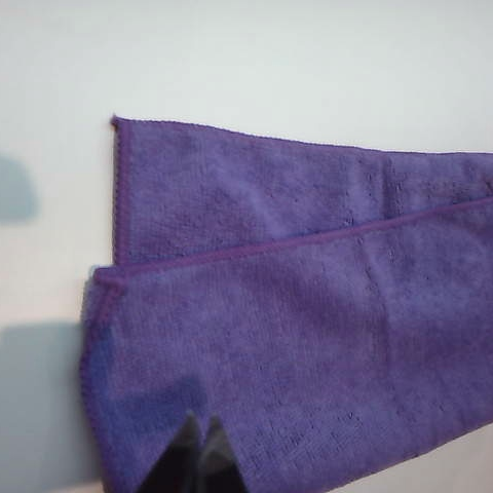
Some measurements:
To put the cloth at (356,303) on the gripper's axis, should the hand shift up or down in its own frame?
The gripper should go down.
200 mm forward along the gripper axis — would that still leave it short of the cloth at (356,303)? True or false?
False
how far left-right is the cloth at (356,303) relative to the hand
It comes to 6.3 cm right.
